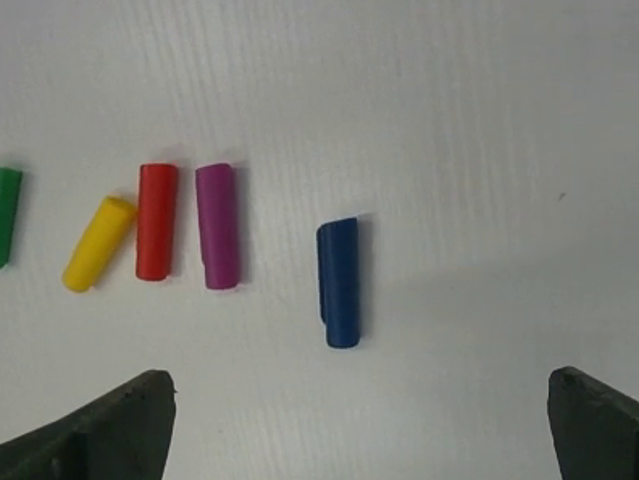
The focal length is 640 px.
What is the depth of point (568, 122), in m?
0.176
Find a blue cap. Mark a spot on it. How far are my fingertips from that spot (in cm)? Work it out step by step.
Where the fingertips would meet: pixel (359, 381), depth ≈ 15.0 cm
Blue cap: pixel (341, 283), depth ≈ 20.0 cm
Ahead = object depth − fingertip depth = 20.0 − 15.0 = 5.0 cm
Right of the fingertips ≈ -0.6 cm
Down from the fingertips ≈ -2.5 cm
Total distance = √(ahead² + right² + down²) = √(5.0² + (-0.6)² + (-2.5)²) = 5.6 cm
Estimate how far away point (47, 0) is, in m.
0.222
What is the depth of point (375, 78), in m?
0.191
